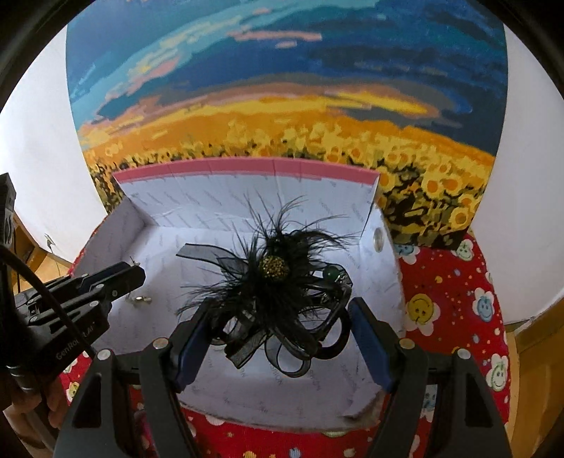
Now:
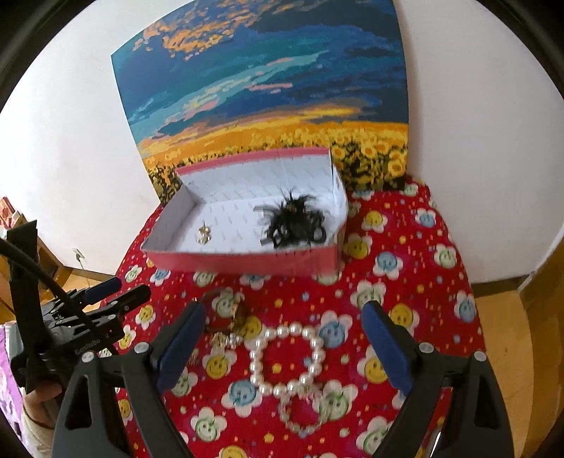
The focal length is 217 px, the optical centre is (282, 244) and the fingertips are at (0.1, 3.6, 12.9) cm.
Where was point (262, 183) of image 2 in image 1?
[241, 210]
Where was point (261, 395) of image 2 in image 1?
out of view
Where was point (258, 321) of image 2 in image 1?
out of view
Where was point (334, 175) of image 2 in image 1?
[373, 221]
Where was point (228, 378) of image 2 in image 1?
out of view
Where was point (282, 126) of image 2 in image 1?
[290, 113]
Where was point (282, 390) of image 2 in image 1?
out of view
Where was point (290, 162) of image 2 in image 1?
[295, 186]
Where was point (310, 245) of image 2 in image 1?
[309, 365]
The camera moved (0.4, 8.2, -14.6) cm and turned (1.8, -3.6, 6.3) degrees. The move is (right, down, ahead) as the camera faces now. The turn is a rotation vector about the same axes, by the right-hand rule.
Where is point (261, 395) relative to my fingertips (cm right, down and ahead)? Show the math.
In image 1: out of view, so can't triangulate
Depth ≈ 16.8 cm
Right of the camera ≈ -2.1 cm
Down from the camera ≈ 14.3 cm
Offset = (right, down, depth) - fingertips = (-2.1, 14.3, 16.8) - (0.1, 3.6, 12.9) = (-2.2, 10.7, 3.9) cm
Would the fingertips close on that exact spot? no
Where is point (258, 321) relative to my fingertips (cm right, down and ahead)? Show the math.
In image 1: out of view, so can't triangulate
Depth ≈ 22.5 cm
Right of the camera ≈ -2.7 cm
Down from the camera ≈ 8.5 cm
Offset = (right, down, depth) - fingertips = (-2.7, 8.5, 22.5) - (0.1, 3.6, 12.9) = (-2.8, 4.9, 9.6) cm
Would the fingertips close on that exact spot? no
